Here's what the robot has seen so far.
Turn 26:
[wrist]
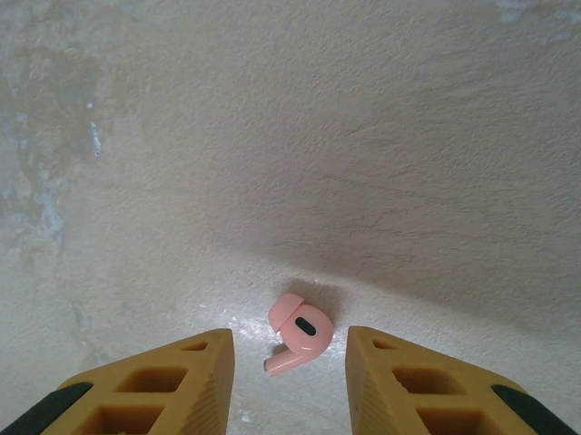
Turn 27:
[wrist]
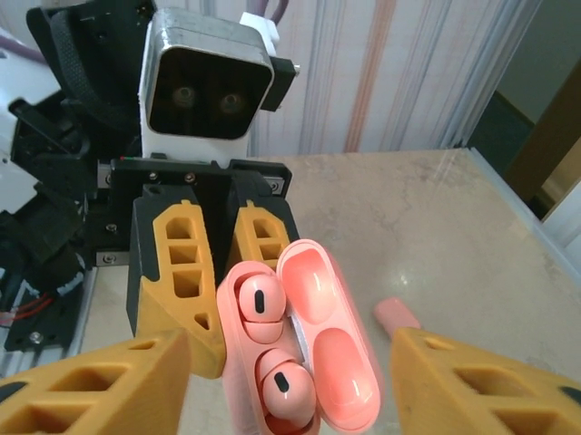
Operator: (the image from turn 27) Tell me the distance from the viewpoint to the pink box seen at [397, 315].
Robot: 46.5 cm or so.
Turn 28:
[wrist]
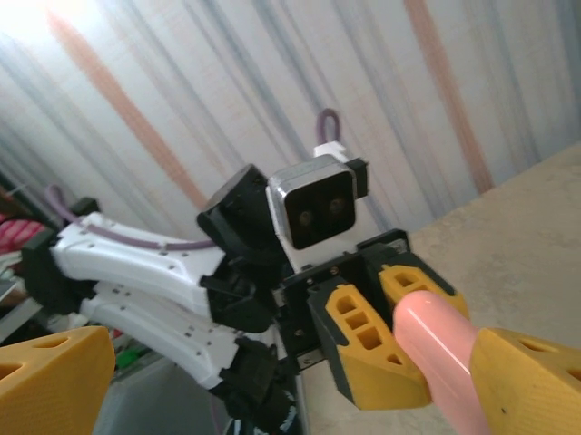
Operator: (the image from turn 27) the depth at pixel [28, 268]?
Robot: Close to 39.9 cm.
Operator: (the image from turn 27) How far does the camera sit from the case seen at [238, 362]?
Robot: It's about 11.0 cm away.
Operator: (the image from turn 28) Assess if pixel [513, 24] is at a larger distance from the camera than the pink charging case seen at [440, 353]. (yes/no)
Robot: Yes
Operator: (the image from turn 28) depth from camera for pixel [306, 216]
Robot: Around 19.0 cm.
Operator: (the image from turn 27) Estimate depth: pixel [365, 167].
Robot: Around 71.4 cm.
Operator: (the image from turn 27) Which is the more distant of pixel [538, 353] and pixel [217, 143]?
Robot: Pixel [538, 353] is further.
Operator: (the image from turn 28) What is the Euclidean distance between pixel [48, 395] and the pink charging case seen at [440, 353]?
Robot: approx 12.0 cm
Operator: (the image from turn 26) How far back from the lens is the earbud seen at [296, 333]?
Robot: Depth: 10.8 cm.
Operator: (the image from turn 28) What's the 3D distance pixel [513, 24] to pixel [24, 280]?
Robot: I get 84.8 cm.
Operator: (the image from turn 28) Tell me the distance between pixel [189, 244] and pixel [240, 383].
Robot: It comes to 20.8 cm.
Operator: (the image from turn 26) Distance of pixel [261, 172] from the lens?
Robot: The depth is 11.6 cm.
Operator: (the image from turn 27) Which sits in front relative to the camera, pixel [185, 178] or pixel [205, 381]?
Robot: Pixel [185, 178], it seems.
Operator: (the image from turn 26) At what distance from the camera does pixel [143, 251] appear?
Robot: Maybe 13.7 cm.
